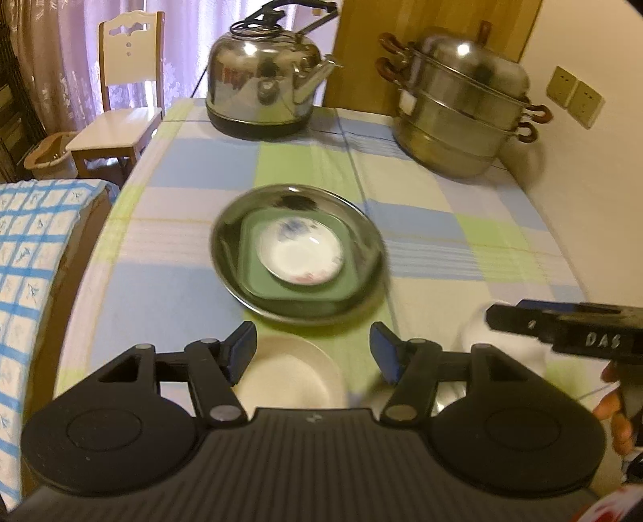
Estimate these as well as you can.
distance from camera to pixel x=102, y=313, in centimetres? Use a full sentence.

Measured from the camera, pixel x=102, y=313 is 27.3 centimetres away.

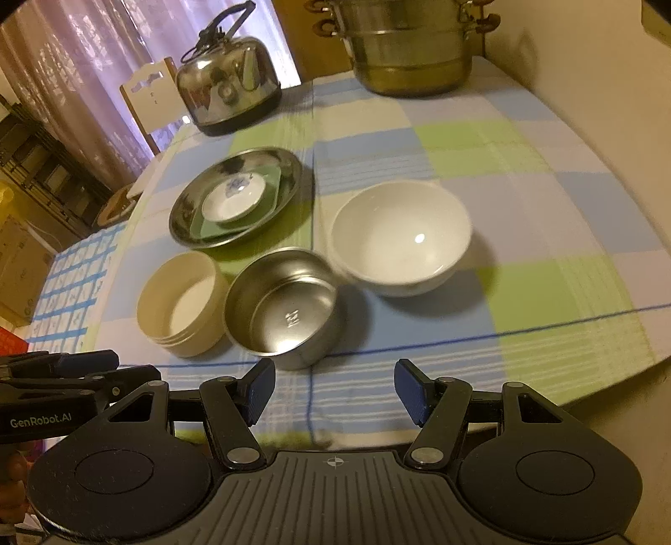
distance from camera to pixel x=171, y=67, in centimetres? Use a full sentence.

Measured from the camera, pixel x=171, y=67 is 112.4 centimetres away.

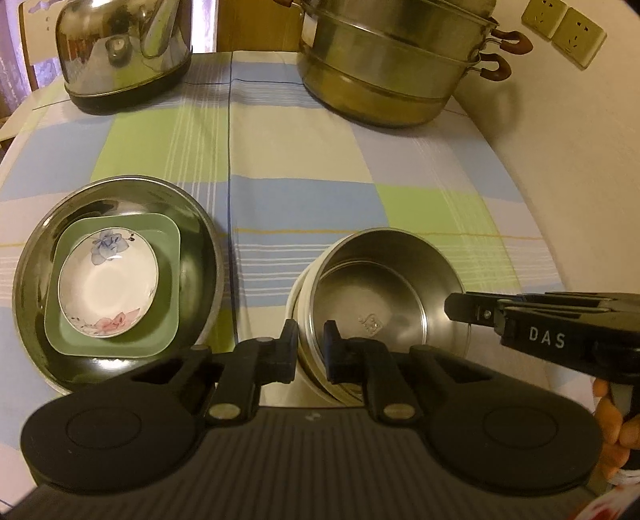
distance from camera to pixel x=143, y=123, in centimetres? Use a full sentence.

Measured from the camera, pixel x=143, y=123 is 32.8 centimetres away.

